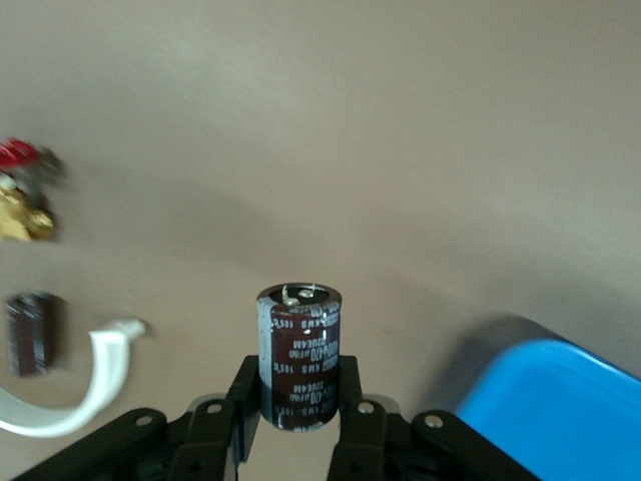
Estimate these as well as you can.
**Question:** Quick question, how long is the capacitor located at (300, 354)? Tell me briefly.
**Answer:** Around 5.2cm, longest side.

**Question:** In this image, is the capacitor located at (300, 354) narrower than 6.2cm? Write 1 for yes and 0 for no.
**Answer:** 1

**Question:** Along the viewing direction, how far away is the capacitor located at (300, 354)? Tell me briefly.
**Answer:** Looks like 12.9cm.

